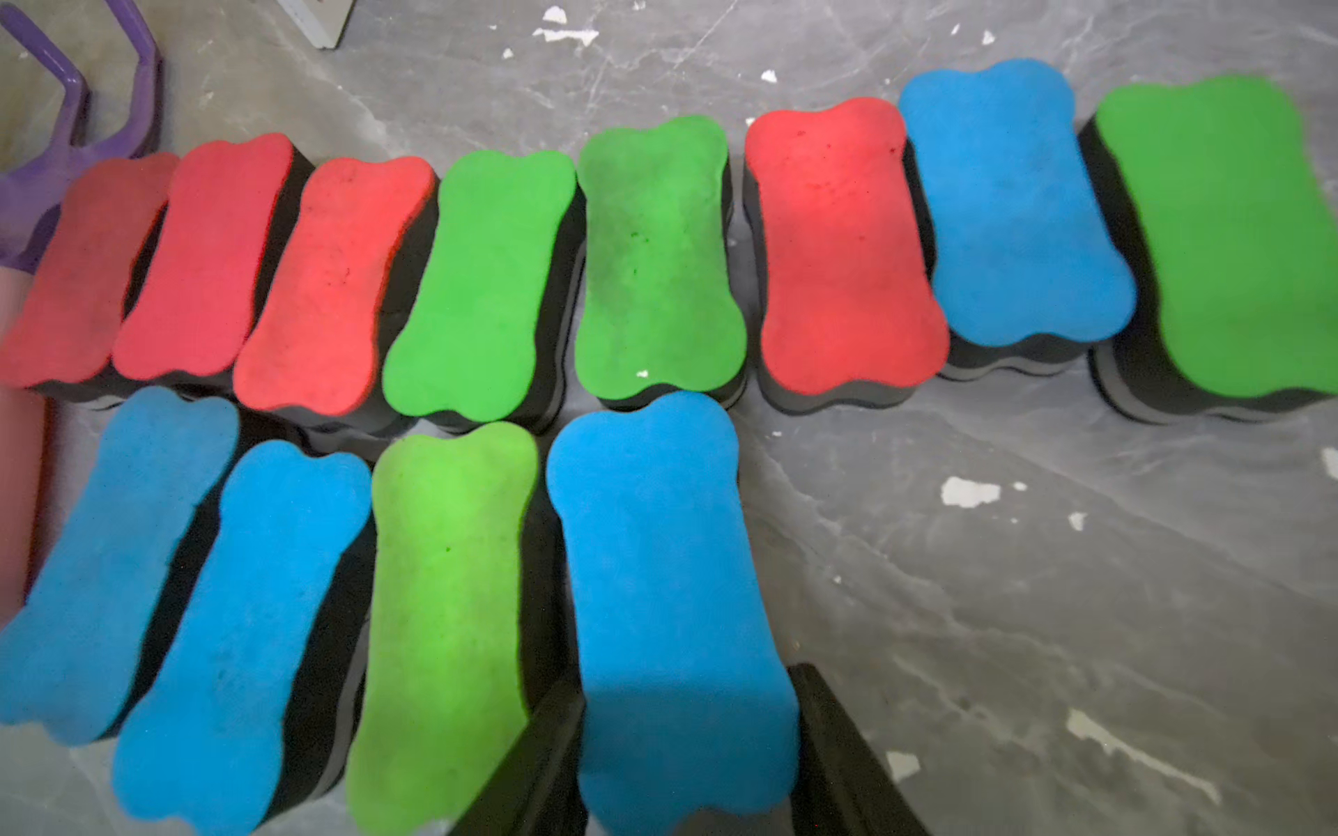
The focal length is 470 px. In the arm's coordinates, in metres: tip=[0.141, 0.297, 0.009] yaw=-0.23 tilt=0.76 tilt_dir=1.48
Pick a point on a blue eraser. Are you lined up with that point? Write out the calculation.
Blue eraser: pixel (665, 565)
Going straight down, the gripper lands at: (685, 689)
Gap right in the picture ≈ -0.002 m
Gap up in the picture ≈ 0.023 m
Picture right, in the arm's axes = (cos(yaw), sin(yaw)) = (cos(-0.23), sin(-0.23)) = (0.974, -0.228)
Picture up, in the arm's axes = (-sin(yaw), cos(yaw)) = (0.228, 0.974)
Move = gap right * picture right + gap up * picture up = -0.002 * (0.974, -0.228) + 0.023 * (0.228, 0.974) = (0.003, 0.023) m
Goal = tip + move = (0.141, 0.297) + (0.003, 0.023) = (0.144, 0.320) m
Distance to move = sqrt(0.003^2 + 0.023^2) = 0.023 m
Lined up (within 0.02 m)? 0.023 >= 0.02, so no
